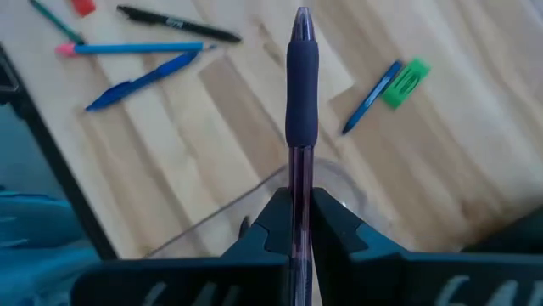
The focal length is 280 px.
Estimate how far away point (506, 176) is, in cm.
25.7
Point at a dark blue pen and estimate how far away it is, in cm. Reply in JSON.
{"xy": [387, 77], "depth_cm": 26.7}
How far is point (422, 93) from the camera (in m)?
0.267
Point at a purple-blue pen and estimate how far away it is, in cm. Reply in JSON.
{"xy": [302, 53], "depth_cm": 9.3}
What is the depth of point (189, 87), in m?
0.297
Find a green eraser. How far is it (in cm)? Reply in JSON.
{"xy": [405, 82], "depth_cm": 26.3}
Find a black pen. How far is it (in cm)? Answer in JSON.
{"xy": [148, 17], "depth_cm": 30.0}
